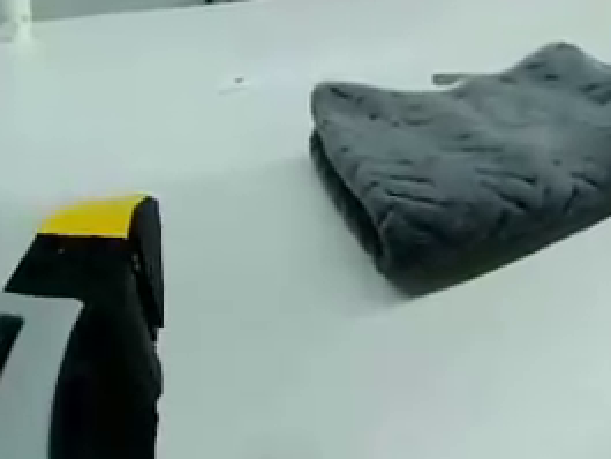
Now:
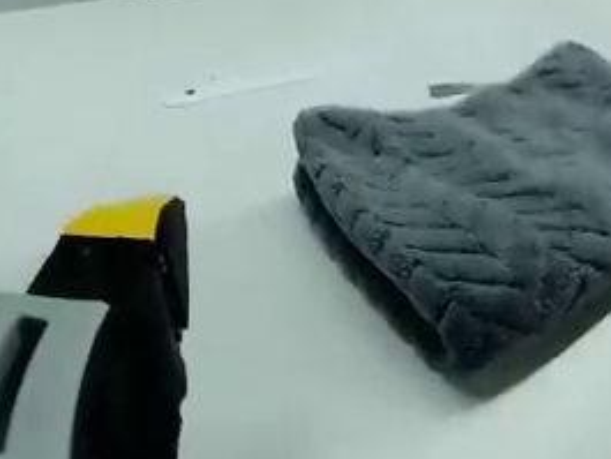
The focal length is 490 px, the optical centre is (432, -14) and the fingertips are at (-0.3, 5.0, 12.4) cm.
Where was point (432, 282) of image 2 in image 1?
[388, 205]
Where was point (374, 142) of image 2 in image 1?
[372, 109]
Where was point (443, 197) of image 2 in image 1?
[414, 148]
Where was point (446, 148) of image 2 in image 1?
[428, 117]
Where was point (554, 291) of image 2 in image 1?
[477, 215]
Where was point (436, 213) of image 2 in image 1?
[404, 158]
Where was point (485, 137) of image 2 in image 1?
[465, 112]
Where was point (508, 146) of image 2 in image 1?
[483, 120]
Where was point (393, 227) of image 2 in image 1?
[370, 165]
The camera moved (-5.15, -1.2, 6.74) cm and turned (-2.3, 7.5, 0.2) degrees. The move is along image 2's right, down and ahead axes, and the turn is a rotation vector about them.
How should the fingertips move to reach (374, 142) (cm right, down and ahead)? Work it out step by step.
In image 1: (372, 109)
Lens distortion: small
Corrected for the turn = (372, 109) rotated by (2.3, -7.5, -0.2) degrees = (307, 91)
Disparity in x = 307 - 374 = -67 px
Pixels from centre = 307 - 432 = -125 px
Depth = (focal length · move right - pixels from centre · move ahead) / disparity = (490 · (-5.15) - (-125) · 6.74) / (-67) = (-2523.5 - (-842.5)) / (-67) = -1681 / (-67) = 25.1 cm
Right of the camera ≈ -3.1 cm
Down from the camera ≈ 8.3 cm
Offset = (right, down, depth) - fingertips = (-3.1, 8.3, 25.1) - (-0.3, 5.0, 12.4) = (-2.8, 3.3, 12.7) cm
Would closing now pinch that exact spot? no
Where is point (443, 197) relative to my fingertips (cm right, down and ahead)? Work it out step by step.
In image 1: (414, 148)
Lens distortion: significant, but it mostly cancels in the depth
Corrected for the turn = (414, 148) rotated by (2.3, -7.5, -0.2) degrees = (350, 129)
Disparity in x = 350 - 443 = -93 px
Pixels from centre = 350 - 432 = -82 px
Depth = (focal length · move right - pixels from centre · move ahead) / disparity = (490 · (-5.15) - (-82) · 6.74) / (-93) = (-2523.5 - (-552.68)) / (-93) = -1970.82 / (-93) = 21.2 cm
Right of the camera ≈ 0.5 cm
Down from the camera ≈ 9.7 cm
Offset = (right, down, depth) - fingertips = (0.5, 9.7, 21.2) - (-0.3, 5.0, 12.4) = (0.8, 4.7, 8.8) cm
Would closing now pinch that exact spot? no
